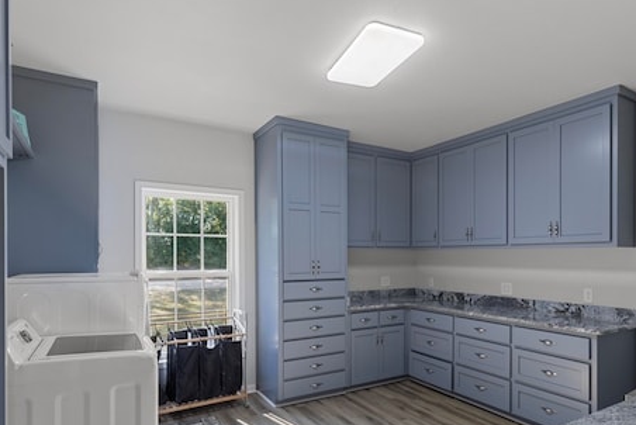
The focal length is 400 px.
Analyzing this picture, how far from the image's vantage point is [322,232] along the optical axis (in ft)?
12.5

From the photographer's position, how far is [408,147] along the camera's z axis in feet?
14.5

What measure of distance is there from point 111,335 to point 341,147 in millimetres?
2492

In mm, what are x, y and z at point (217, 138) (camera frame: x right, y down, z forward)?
(-918, -676, 3969)

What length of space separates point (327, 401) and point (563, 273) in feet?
7.82

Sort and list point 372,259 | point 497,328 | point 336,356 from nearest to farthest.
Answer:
point 497,328 < point 336,356 < point 372,259

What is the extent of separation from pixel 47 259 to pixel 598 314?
155 inches

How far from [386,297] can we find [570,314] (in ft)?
6.56

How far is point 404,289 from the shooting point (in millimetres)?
4766

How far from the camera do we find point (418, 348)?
155 inches

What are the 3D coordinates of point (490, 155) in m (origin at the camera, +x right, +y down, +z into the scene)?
(1.62, -0.53, 3.63)

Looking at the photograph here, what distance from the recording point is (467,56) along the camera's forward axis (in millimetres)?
2357

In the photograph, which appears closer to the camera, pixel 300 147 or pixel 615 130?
pixel 615 130

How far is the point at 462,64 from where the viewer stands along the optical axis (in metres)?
2.45

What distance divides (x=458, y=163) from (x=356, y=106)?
4.47ft

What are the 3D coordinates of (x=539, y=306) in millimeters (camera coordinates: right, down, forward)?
(1987, 838, 3310)

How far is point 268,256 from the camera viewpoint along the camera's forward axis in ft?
12.4

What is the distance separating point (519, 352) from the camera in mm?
2907

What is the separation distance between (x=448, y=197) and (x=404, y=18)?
2.40 metres

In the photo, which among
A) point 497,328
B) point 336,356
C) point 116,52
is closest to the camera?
point 116,52

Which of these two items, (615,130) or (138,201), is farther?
(138,201)

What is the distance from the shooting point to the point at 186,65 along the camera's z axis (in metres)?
2.69
